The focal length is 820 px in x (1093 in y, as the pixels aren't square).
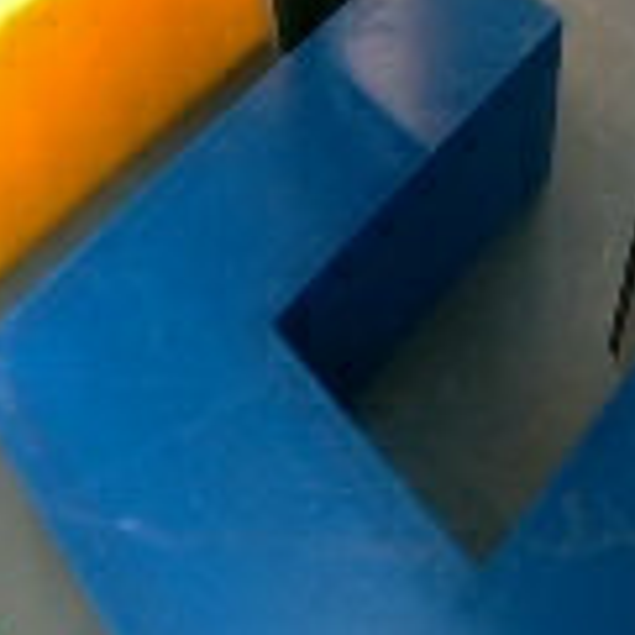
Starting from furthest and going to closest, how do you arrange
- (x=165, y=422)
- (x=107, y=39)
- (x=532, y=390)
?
(x=107, y=39), (x=532, y=390), (x=165, y=422)

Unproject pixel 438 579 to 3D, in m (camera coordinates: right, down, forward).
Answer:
(0.015, 0.024, 0.098)

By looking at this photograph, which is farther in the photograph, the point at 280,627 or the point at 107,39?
the point at 107,39

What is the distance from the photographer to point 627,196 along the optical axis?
154 mm

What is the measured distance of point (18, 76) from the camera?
15.3cm

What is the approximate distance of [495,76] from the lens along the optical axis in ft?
0.433

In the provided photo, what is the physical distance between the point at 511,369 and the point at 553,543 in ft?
0.156

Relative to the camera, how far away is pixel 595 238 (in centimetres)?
15.1

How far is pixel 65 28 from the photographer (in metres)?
0.156

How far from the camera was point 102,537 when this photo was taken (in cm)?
10.9

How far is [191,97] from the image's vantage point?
0.182 m

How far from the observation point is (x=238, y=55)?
0.609 ft

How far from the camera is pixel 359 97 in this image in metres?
0.135

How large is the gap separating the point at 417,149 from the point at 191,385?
0.145ft

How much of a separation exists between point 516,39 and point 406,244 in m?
0.032

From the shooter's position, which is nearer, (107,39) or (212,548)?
(212,548)

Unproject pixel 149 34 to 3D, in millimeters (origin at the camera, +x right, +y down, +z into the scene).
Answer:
(-33, -42, 167)

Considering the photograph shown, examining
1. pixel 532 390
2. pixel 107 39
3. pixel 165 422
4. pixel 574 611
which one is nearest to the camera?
pixel 574 611

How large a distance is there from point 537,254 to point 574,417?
2.7 centimetres

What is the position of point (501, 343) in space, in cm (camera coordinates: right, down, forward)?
(3.3, 0.4, 14.5)

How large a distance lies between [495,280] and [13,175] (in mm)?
92

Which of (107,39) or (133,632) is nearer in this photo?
(133,632)

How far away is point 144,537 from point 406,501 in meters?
0.034
